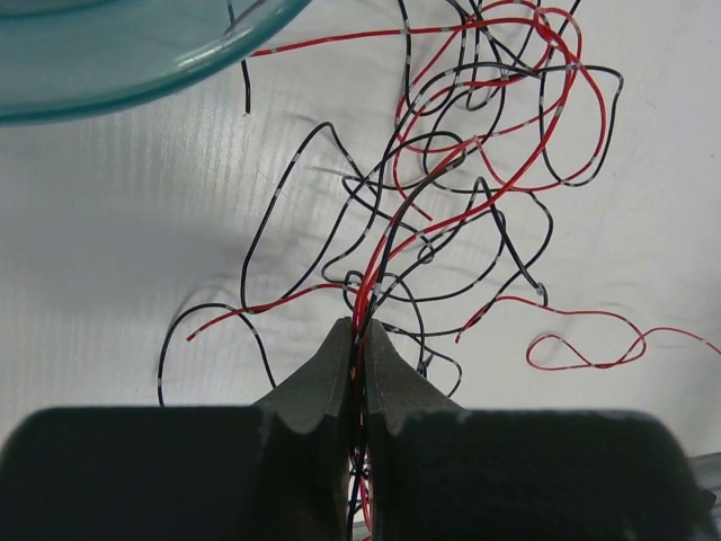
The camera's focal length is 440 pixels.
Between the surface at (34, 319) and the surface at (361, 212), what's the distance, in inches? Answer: The surface at (34, 319) and the surface at (361, 212) are 5.0 in apart.
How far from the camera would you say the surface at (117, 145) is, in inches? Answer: The distance between the camera and the surface at (117, 145) comes out to 5.7 in.
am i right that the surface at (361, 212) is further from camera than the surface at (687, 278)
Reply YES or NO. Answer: NO
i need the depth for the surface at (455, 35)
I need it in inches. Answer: The camera sees the surface at (455, 35) at a depth of 7.1 in.
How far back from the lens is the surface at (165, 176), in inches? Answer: Seen from the camera, the surface at (165, 176) lies at a depth of 6.1 in.
